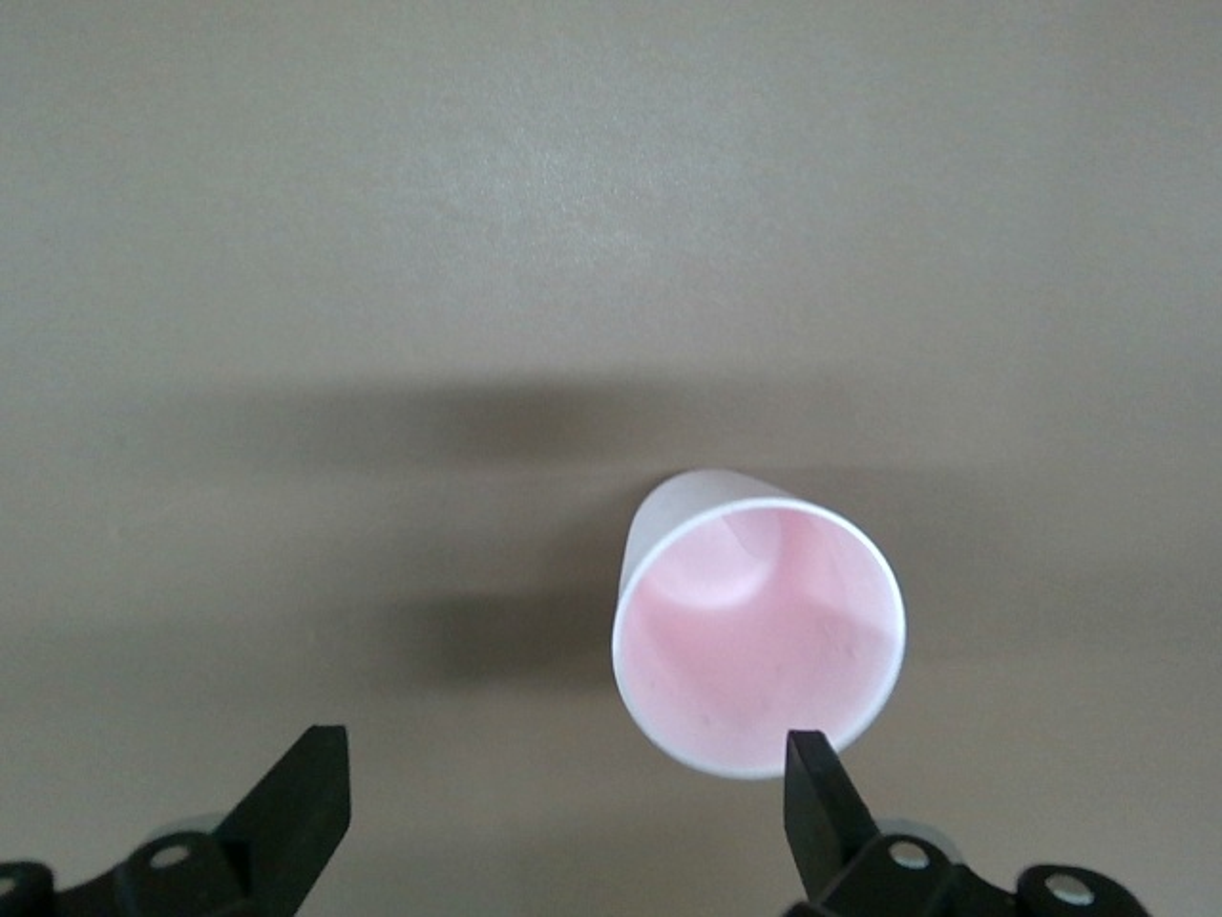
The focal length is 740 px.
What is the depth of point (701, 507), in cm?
19.3
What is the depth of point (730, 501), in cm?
19.1
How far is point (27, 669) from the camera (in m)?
0.259
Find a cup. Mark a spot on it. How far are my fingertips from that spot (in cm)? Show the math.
Where the fingertips would meet: pixel (570, 746), depth: about 16.4 cm
Cup: pixel (760, 610), depth: about 25.3 cm
Ahead = object depth - fingertip depth = 25.3 - 16.4 = 8.9 cm
Right of the fingertips: about 6.0 cm
Down from the fingertips: about -1.3 cm
Distance = sqrt(ahead^2 + right^2 + down^2) = sqrt(8.9^2 + 6.0^2 + (-1.3)^2) = 10.8 cm
